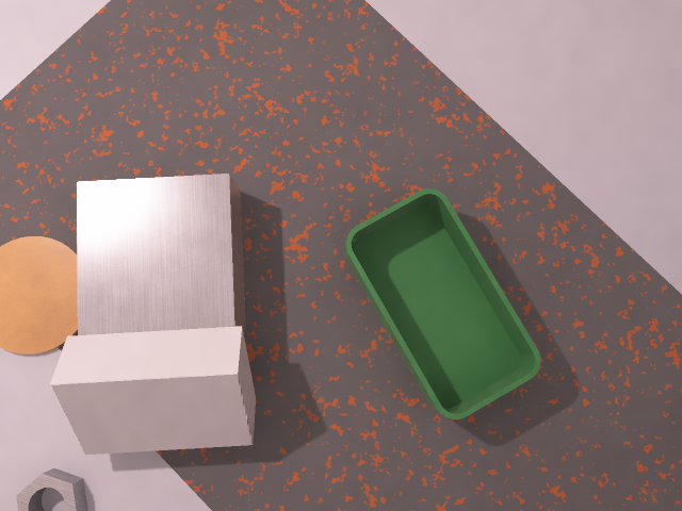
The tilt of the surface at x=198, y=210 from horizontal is 0°.
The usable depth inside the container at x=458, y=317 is 3.8 centimetres.
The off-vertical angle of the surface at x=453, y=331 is 90°.
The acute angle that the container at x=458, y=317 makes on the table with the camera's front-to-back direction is 30°.
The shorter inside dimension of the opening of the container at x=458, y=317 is 7.1 centimetres.
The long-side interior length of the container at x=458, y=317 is 13.9 centimetres.
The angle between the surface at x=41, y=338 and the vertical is 90°.
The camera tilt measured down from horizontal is 82°.
